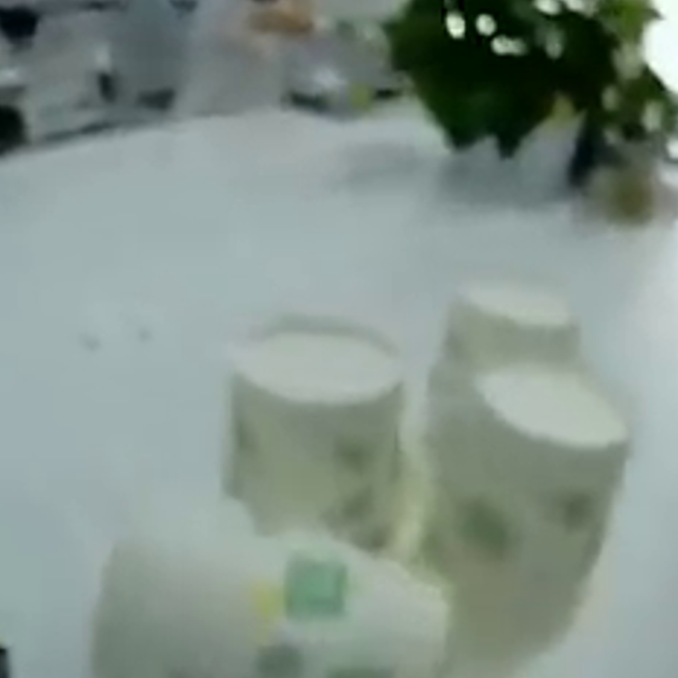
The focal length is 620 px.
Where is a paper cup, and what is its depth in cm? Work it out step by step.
Position in the image: (317, 384)
Endpoints: (231, 428), (397, 437)
Apparent size = √((397 − 231)² + (437 − 428)²) = 166 px
Actual size ≈ 5.0 cm
Depth = focal length × actual size / apparent size = 620 × 5.0 / 166 = 18.7 cm
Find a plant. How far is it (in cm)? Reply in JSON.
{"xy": [498, 59], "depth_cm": 59.1}
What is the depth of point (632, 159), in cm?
65.6
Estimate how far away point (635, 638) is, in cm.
20.7
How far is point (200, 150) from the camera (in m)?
0.829
